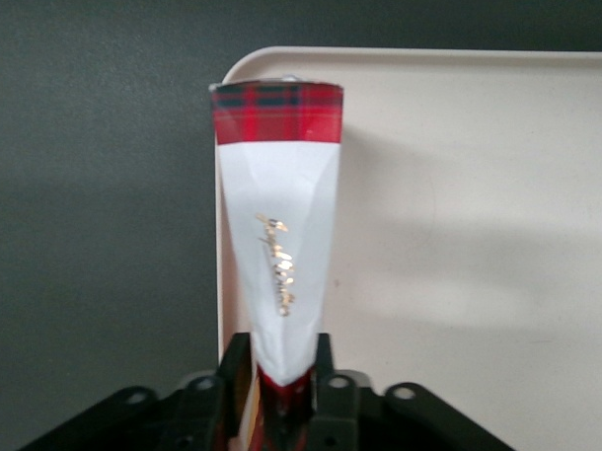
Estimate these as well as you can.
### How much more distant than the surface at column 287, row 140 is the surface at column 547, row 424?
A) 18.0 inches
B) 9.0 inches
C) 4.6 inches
C)

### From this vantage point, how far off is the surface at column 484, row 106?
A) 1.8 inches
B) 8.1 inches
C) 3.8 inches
B)

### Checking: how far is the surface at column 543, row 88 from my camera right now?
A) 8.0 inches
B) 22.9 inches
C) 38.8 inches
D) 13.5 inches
A)

